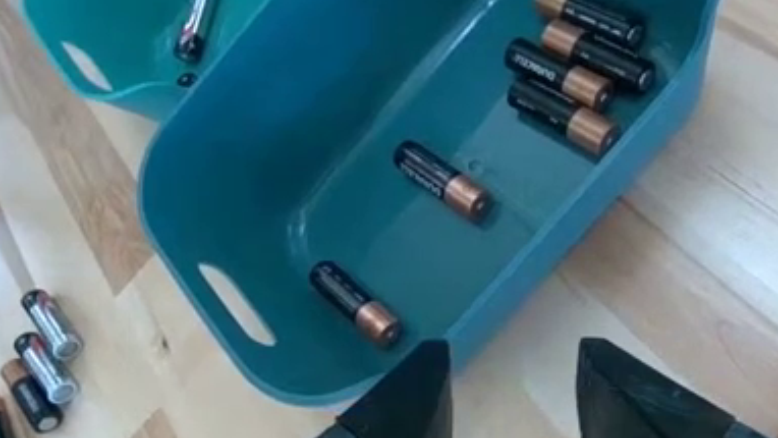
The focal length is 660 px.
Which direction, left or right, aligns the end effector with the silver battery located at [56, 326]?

left

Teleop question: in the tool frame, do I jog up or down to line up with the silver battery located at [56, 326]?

down

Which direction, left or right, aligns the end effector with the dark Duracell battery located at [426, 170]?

left

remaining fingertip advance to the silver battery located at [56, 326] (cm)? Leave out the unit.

22.3

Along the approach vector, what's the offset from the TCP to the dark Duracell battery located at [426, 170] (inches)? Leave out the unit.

7.1

